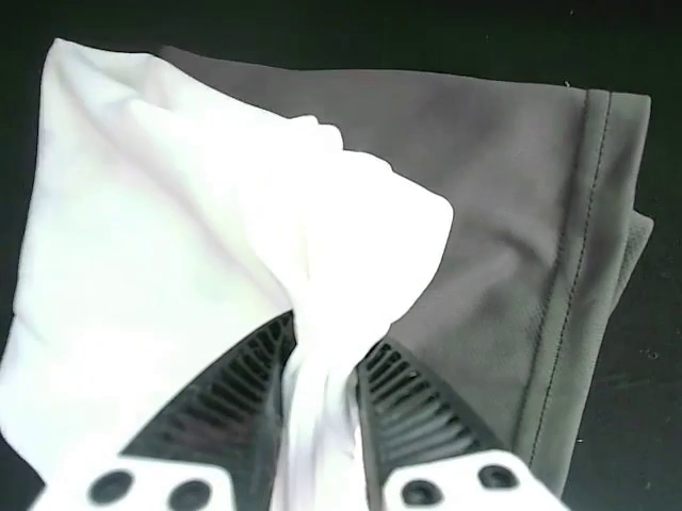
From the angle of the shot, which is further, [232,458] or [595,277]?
[595,277]

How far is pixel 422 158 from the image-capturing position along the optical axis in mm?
235

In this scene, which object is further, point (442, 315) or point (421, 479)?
point (442, 315)

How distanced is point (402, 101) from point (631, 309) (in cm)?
16.4

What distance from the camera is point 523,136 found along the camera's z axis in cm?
24.4

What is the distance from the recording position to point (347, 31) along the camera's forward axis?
23.4 centimetres

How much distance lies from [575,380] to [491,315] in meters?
0.056

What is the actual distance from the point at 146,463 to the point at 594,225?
240mm

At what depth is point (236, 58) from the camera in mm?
227

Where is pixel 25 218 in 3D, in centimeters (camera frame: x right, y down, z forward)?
(-13.7, -1.3, 21.4)

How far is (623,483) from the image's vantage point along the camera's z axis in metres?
0.261

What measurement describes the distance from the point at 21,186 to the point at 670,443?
35.3 cm

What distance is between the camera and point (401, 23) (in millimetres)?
238

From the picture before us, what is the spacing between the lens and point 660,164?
259 millimetres

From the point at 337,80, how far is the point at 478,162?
0.080 metres

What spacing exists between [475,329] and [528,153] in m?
0.092

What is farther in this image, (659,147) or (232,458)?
(659,147)

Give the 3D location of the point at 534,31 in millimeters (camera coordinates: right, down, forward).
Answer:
(101, -111, 248)

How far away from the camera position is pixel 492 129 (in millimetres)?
242

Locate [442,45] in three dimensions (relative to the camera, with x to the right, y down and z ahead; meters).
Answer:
(0.053, -0.101, 0.242)

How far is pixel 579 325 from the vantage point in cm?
24.5
